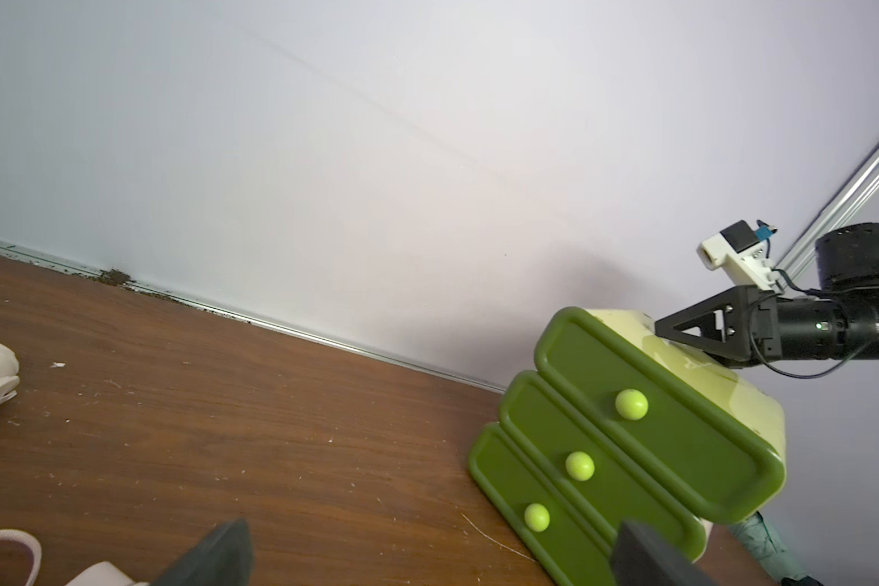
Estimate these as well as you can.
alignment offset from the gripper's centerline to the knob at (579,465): right: 5.6 in; down: 7.1 in
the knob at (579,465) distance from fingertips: 11.7 in
